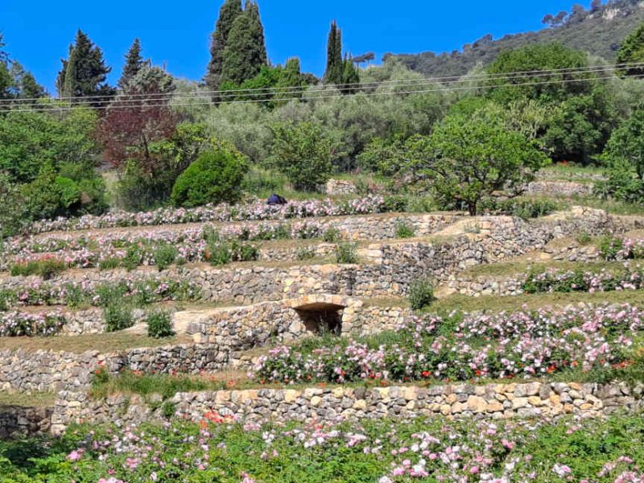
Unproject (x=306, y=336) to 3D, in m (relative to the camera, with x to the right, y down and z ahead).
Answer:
(-0.37, 2.21, 20.62)

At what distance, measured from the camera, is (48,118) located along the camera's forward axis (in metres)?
50.1

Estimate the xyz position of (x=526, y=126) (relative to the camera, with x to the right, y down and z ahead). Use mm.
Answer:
(11045, -6184, 47500)

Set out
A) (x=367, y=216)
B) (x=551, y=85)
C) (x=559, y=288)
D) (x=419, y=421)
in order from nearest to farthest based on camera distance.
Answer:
(x=419, y=421) < (x=559, y=288) < (x=367, y=216) < (x=551, y=85)

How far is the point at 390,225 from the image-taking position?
27484mm

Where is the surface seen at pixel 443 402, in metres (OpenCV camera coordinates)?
(1.96, 2.61, 14.25)

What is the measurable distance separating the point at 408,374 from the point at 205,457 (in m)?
5.30

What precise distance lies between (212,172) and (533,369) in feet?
74.4

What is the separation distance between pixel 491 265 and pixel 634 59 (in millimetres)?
51122

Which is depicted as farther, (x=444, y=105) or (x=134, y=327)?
(x=444, y=105)

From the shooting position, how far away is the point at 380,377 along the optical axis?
52.1 ft

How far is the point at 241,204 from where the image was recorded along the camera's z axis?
3528 centimetres

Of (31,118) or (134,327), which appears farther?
(31,118)

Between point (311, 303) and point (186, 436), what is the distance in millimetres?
7773

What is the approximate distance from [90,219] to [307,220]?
1096 cm

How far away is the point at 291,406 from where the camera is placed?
50.2ft

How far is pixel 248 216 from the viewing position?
31.8m

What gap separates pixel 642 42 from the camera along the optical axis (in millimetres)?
70562

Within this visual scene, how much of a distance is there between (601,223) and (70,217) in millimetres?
22173

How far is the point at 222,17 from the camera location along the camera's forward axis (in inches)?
3086

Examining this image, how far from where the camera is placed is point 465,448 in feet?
35.5

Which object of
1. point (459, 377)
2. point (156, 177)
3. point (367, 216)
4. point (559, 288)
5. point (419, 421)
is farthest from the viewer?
point (156, 177)

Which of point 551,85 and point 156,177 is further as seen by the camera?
point 551,85
